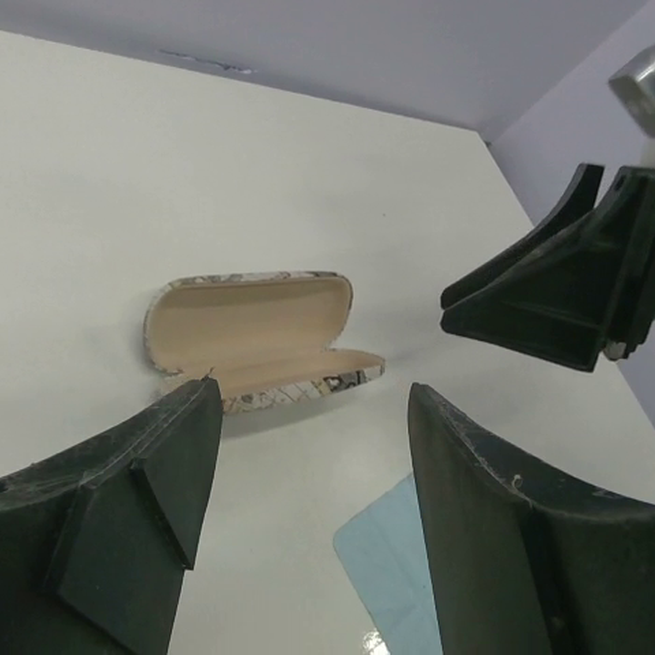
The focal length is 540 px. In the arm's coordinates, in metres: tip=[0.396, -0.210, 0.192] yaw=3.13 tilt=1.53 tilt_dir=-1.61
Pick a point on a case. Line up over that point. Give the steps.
Case: pixel (259, 330)
Spot straight below the gripper: (123, 537)
Offset right in the image ≈ 0.057 m
Offset up in the image ≈ 0.148 m
Image right, in the arm's axes = (cos(yaw), sin(yaw)) = (cos(3.13), sin(3.13)) = (-1.000, 0.012)
Image up, in the arm's axes = (-sin(yaw), cos(yaw)) = (-0.012, -1.000)
Move = offset right × image right + offset up × image up = 0.057 × (-1.000, 0.012) + 0.148 × (-0.012, -1.000) = (-0.059, -0.147) m
Goal = tip + move = (0.396, -0.210) + (-0.059, -0.147) = (0.337, -0.357) m
Length of the move = √((-0.059)² + (-0.147)²) = 0.158 m
Lined up before the move (within 0.02 m)? 0.158 ≥ 0.02, so no
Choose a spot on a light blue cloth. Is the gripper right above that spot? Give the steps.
Light blue cloth: pixel (381, 545)
Spot straight below the gripper: (123, 537)
Offset right in the image ≈ 0.169 m
Offset up in the image ≈ 0.022 m
Image right, in the arm's axes = (cos(yaw), sin(yaw)) = (cos(3.13), sin(3.13)) = (-1.000, 0.012)
Image up, in the arm's axes = (-sin(yaw), cos(yaw)) = (-0.012, -1.000)
Move = offset right × image right + offset up × image up = 0.169 × (-1.000, 0.012) + 0.022 × (-0.012, -1.000) = (-0.169, -0.020) m
Goal = tip + move = (0.396, -0.210) + (-0.169, -0.020) = (0.227, -0.230) m
Length of the move = √((-0.169)² + (-0.020)²) = 0.170 m
Lined up (within 0.02 m)? 0.170 ≥ 0.02, so no
